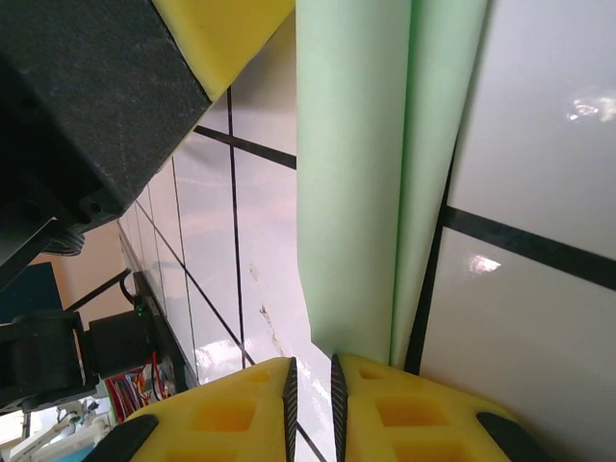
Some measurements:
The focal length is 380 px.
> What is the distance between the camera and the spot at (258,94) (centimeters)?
12.1 cm
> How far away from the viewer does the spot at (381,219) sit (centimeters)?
7.5 cm
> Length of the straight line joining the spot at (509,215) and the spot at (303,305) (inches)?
3.0 in
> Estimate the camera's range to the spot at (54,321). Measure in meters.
0.358 m
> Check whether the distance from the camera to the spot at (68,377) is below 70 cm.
yes
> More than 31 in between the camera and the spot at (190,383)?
no
